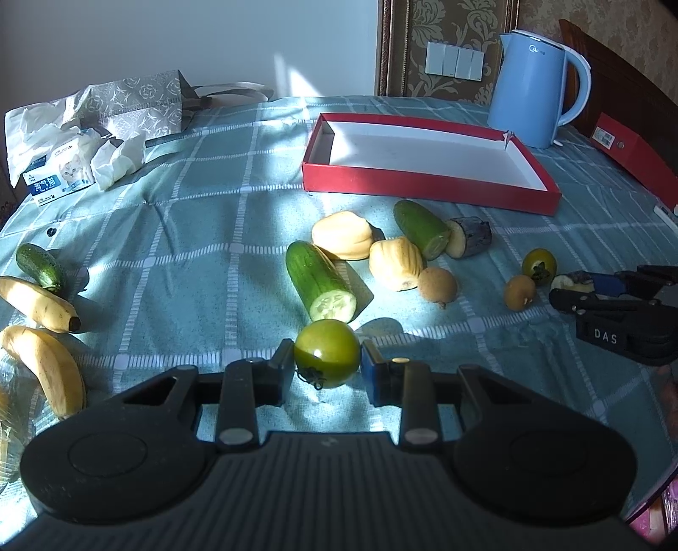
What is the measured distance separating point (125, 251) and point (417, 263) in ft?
0.91

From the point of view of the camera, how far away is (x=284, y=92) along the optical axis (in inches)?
29.51

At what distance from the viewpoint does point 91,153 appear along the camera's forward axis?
37.1cm

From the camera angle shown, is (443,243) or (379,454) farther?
(443,243)

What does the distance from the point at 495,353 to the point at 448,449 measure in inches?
7.00

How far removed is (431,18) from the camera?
22.20 inches

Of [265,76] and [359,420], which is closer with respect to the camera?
[359,420]

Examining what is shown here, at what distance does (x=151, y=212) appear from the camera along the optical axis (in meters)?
0.32

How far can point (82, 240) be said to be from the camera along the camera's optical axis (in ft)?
0.96

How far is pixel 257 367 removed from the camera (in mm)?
103

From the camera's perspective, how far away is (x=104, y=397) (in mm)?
171

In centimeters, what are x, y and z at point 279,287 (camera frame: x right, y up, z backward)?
(-3.8, -1.4, -24.6)

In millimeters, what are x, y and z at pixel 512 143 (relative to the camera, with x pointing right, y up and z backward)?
(299, 204, -420)

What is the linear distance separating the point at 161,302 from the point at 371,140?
14.43 inches

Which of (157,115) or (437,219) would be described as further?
(157,115)

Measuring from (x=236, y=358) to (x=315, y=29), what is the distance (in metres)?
0.78

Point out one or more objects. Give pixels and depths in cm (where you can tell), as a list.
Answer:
- small cucumber (40, 267)
- tissue pack (59, 174)
- blue kettle (530, 85): 43.5 cm
- red carton (636, 153)
- green tomato (326, 354): 13.6 cm
- patterned bag (136, 102): 42.5 cm

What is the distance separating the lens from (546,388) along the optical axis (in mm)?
178
